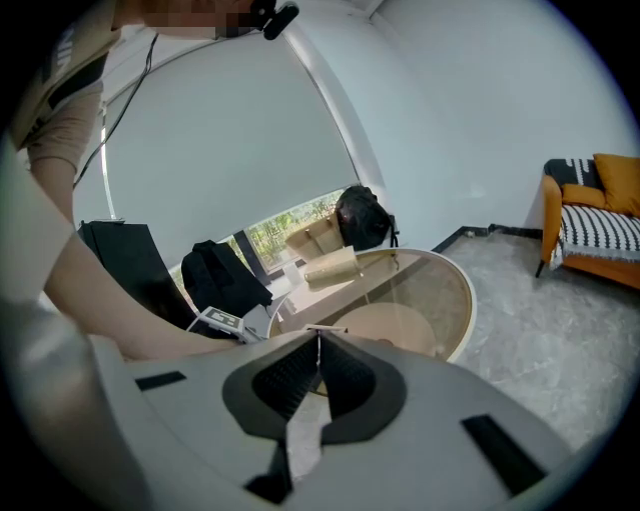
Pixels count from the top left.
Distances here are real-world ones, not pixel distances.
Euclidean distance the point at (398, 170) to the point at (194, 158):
1280 millimetres
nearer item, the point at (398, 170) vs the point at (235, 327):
the point at (235, 327)
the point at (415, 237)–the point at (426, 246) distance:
175 millimetres
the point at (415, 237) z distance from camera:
1002 millimetres
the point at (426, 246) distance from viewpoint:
1067 millimetres
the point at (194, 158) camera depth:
661 millimetres
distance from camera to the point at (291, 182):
870 millimetres
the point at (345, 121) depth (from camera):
816 millimetres
